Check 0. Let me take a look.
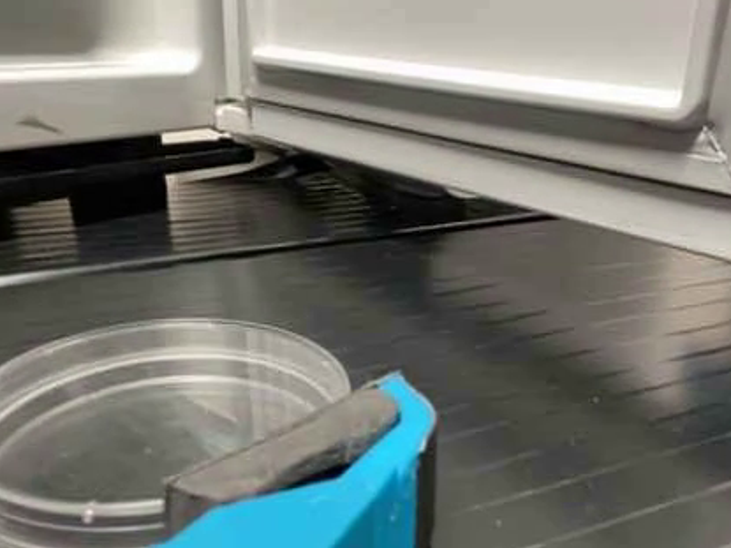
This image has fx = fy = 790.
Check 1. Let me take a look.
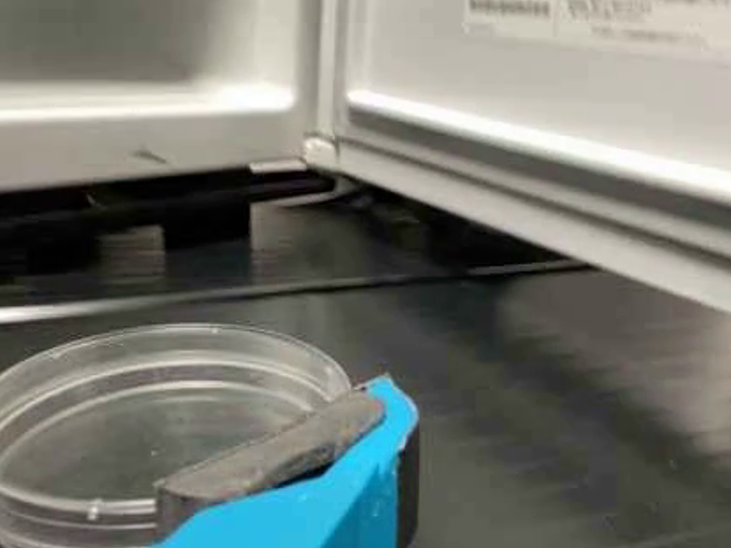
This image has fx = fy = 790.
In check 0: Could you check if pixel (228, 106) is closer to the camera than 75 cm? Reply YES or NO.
YES

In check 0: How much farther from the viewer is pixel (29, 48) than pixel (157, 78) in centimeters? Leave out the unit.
12.9

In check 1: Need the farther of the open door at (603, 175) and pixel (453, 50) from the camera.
pixel (453, 50)

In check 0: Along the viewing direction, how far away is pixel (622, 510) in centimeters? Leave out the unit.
19.1

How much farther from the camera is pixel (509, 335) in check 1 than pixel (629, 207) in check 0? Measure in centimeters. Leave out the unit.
8.0

